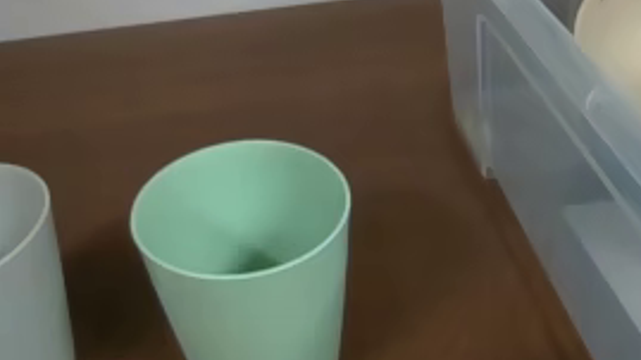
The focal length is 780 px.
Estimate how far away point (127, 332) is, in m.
0.337
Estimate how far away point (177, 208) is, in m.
0.296
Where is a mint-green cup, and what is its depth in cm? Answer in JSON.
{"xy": [244, 208], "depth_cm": 31.5}
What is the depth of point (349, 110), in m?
0.482
